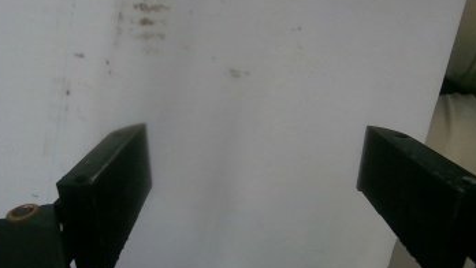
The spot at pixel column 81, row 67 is 0 inches above the table.
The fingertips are 5 inches off the table.
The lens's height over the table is 9 inches.
